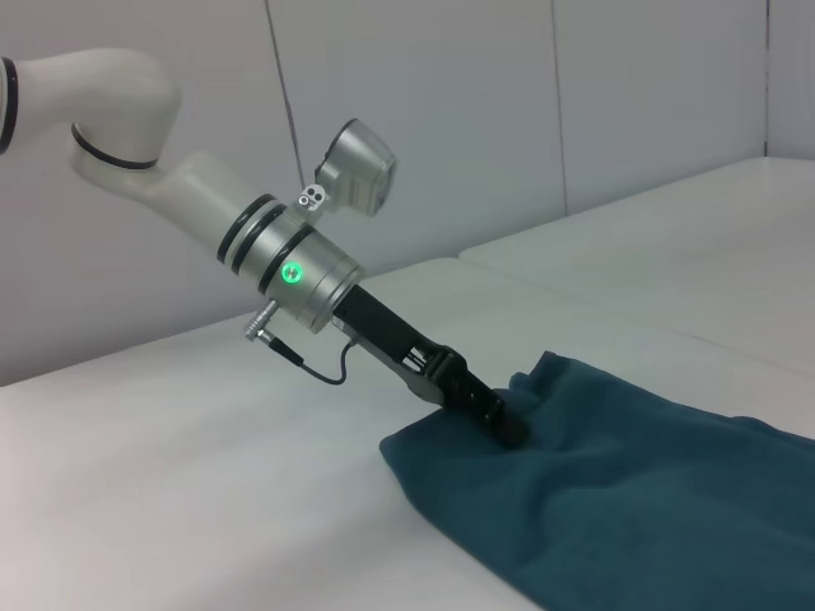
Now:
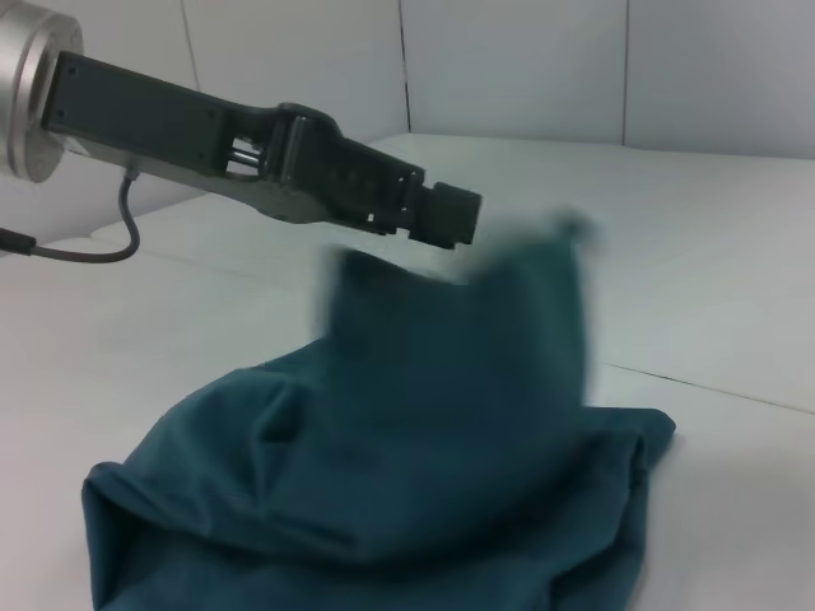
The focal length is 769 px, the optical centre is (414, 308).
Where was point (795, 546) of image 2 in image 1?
out of view
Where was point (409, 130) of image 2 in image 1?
[764, 152]
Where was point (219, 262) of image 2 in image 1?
[578, 292]
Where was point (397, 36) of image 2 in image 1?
[762, 58]
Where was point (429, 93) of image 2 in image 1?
[793, 116]
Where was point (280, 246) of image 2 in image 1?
[636, 279]
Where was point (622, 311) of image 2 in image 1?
out of view
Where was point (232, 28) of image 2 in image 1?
[597, 63]
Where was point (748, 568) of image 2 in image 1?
out of view
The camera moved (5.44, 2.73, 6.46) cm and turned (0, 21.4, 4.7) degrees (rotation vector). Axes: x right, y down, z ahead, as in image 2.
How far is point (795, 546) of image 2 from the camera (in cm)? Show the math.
Match in image 1: out of view, so can't triangulate
Depth ~ 34.0 cm
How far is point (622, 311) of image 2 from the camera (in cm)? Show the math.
Match in image 1: out of view, so can't triangulate
Depth ~ 58.4 cm
